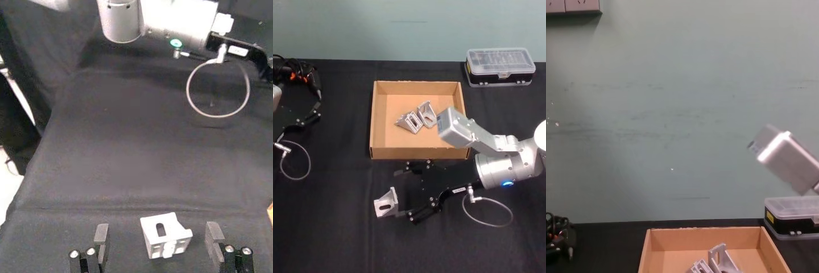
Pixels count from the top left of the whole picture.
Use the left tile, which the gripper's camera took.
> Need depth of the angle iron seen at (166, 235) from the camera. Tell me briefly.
Somewhere near 19.7 cm.
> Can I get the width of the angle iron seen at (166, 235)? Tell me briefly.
Roughly 3.9 cm.
